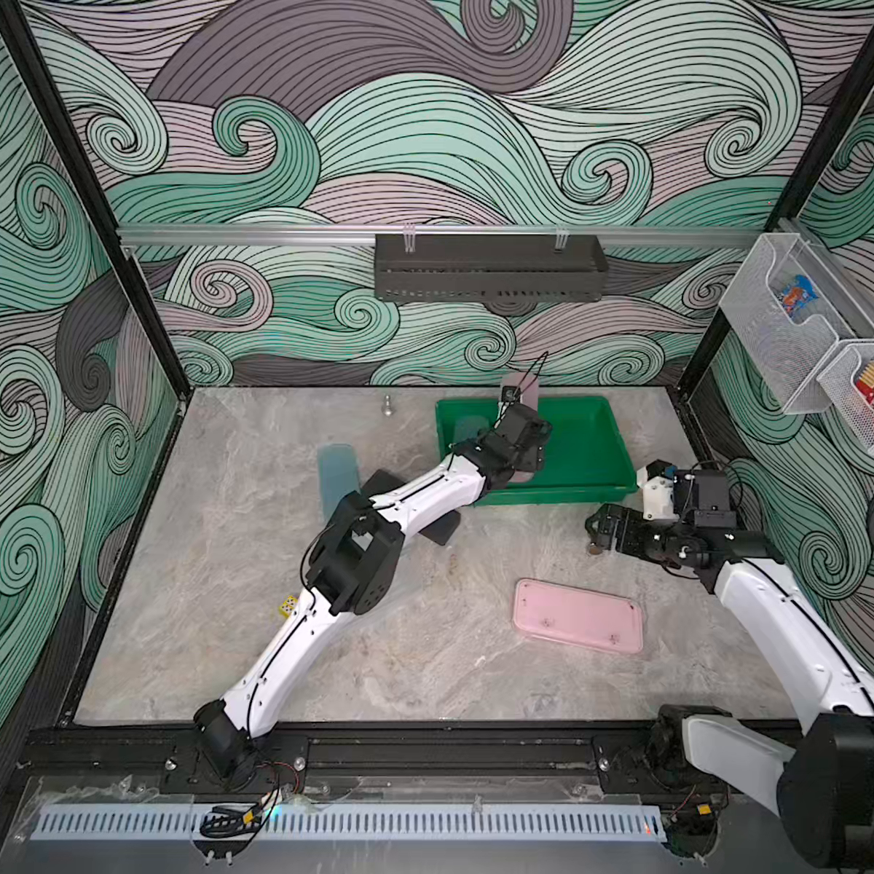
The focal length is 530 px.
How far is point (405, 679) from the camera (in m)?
0.826
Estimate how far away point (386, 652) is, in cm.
85.5
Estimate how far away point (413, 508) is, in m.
0.658
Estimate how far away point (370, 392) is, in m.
1.236
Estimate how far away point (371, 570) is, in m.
0.614
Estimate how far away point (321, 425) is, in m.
1.167
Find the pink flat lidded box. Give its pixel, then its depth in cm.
(542, 609), 87.6 cm
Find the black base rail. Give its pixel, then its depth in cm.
(614, 756), 72.7 cm
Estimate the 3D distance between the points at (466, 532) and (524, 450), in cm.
25.4
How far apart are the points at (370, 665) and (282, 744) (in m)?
0.165
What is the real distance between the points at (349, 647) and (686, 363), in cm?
97.0
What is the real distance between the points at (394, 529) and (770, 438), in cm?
79.9
